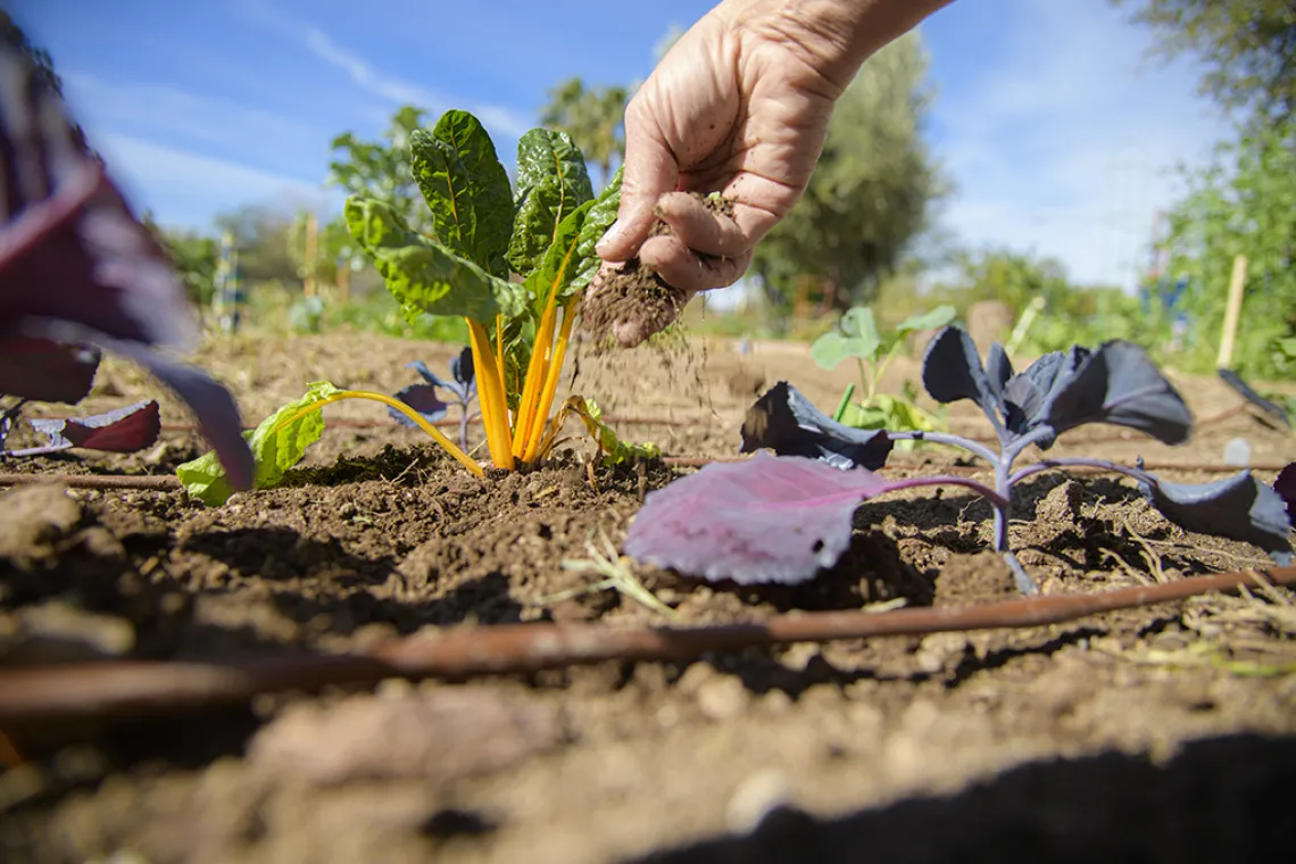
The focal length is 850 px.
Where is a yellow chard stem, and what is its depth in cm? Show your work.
Location: (397, 406)
Endpoints: (306, 406), (480, 465)
Size in the image = √((480 − 306)² + (465 − 406)²) = 184 px
Real size ≈ 9.6 cm
Depth = focal length × real size ÷ size in the image = 850 × 9.6 ÷ 184 = 44.3 cm
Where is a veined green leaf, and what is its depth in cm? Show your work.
Location: (428, 268)
Endpoints: (345, 214), (512, 316)
Size in the image = √((512 − 345)² + (316 − 214)²) = 196 px
Real size ≈ 7.8 cm
Depth = focal length × real size ÷ size in the image = 850 × 7.8 ÷ 196 = 33.8 cm
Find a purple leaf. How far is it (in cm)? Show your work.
Location: (759, 517)
Endpoints: (628, 538), (988, 489)
Size in the image = √((988 − 628)² + (538 − 489)²) = 363 px
Real size ≈ 13.0 cm
Depth = focal length × real size ÷ size in the image = 850 × 13.0 ÷ 363 = 30.4 cm
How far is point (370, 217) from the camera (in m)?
0.318
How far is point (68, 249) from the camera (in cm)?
24.3
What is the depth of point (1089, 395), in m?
0.321
